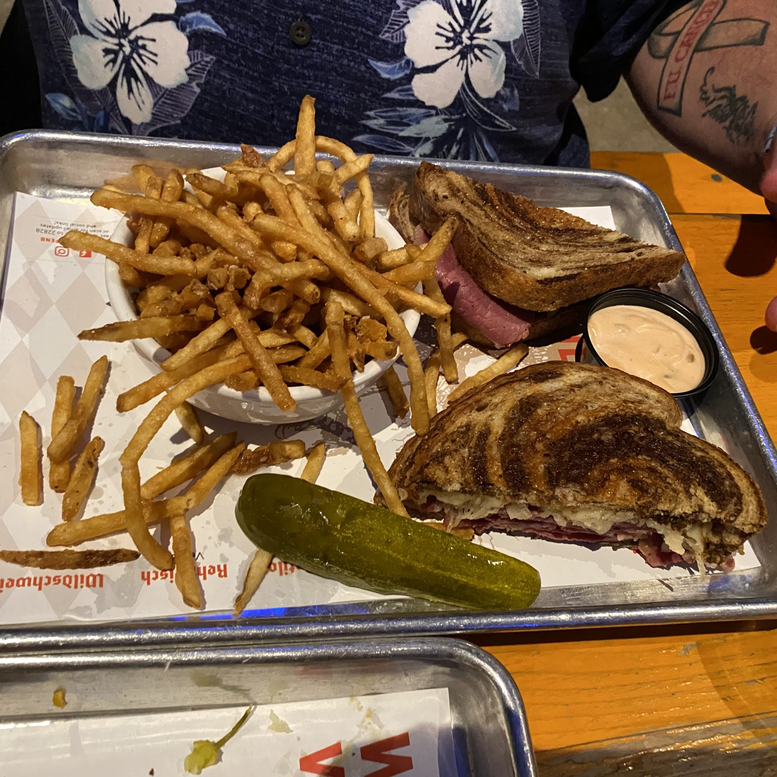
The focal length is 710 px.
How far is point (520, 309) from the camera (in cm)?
32.0
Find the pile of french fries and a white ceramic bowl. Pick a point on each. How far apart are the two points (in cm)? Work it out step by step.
Pile of french fries: pixel (245, 333), depth ≈ 23.1 cm
White ceramic bowl: pixel (252, 398), depth ≈ 24.4 cm
Gap in the image plane ≈ 2.1 cm
Depth gap = 24.4 - 23.1 = 1.3 cm
Distance = sqrt(gap in the image plane^2 + depth gap^2) = sqrt(2.1^2 + 1.3^2) = 2.5 cm
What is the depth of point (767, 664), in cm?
26.4
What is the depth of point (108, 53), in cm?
33.4
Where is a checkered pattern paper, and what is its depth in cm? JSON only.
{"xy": [222, 548], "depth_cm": 25.9}
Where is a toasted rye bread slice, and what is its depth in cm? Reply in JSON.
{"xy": [582, 455], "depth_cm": 26.7}
